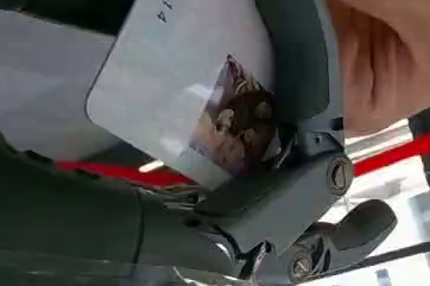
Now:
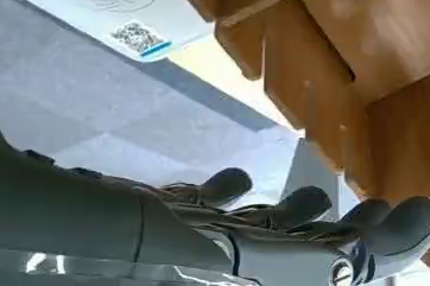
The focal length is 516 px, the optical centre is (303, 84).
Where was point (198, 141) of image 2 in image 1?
[65, 48]
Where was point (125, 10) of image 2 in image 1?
out of view
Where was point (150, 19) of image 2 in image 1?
out of view
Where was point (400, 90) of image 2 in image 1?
out of view
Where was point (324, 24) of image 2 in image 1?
out of view
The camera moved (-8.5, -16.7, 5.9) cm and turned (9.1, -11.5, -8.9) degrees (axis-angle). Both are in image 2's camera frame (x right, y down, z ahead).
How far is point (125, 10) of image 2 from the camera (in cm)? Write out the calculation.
Match in image 1: out of view, so can't triangulate
Depth by eye ~ 23.4 cm
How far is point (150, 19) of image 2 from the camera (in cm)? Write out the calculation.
Match in image 1: out of view, so can't triangulate
Depth by eye ~ 24.2 cm
